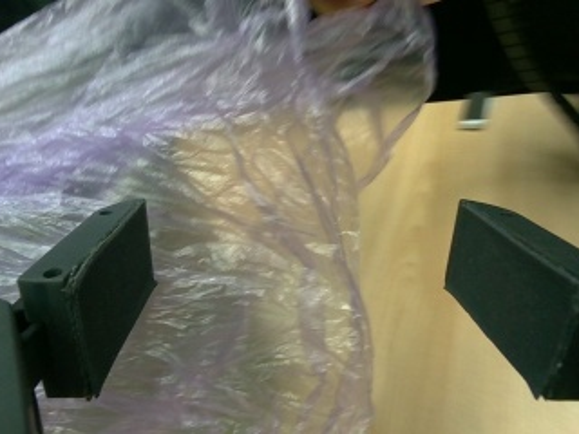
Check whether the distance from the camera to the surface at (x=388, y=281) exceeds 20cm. yep
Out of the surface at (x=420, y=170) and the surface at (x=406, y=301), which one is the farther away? surface at (x=420, y=170)
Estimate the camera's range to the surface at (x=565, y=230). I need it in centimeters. 28.5
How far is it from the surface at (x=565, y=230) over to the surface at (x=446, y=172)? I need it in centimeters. 10.3
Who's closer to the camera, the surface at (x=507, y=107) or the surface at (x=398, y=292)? surface at (x=398, y=292)
